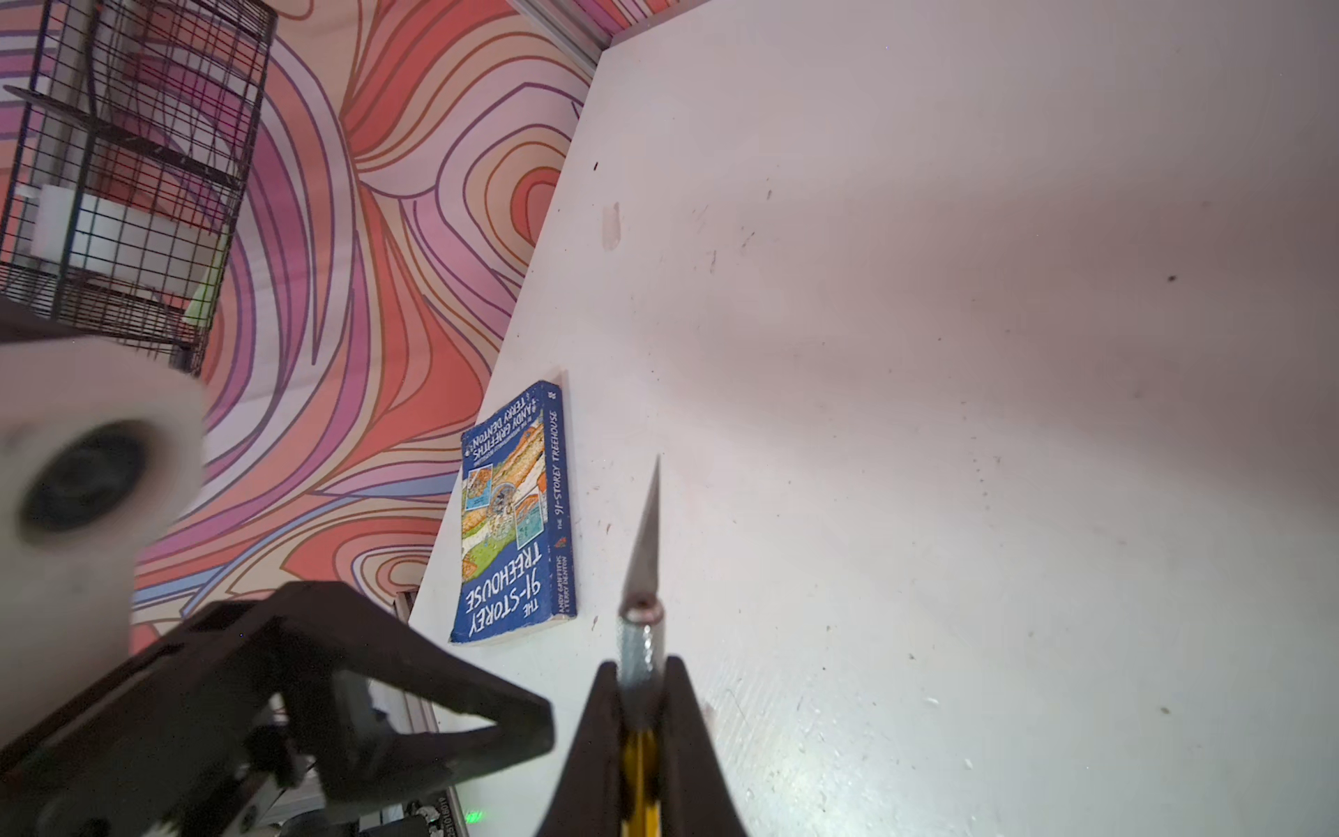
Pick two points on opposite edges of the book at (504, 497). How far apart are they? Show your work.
Physical span ≈ 19.5 cm
Edge pixels: (499, 411), (514, 630)
Apparent span = sqrt((514 - 499)^2 + (630 - 411)^2) = 220 px
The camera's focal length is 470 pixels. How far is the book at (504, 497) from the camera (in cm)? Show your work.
Depth = focal length * physical span / apparent span = 470 * 19.5 / 220 = 41.7 cm
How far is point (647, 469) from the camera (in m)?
0.342
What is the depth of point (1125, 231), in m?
0.178
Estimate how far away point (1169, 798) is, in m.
0.142
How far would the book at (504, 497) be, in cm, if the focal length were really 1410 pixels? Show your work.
Depth = focal length * physical span / apparent span = 1410 * 19.5 / 220 = 125.0 cm
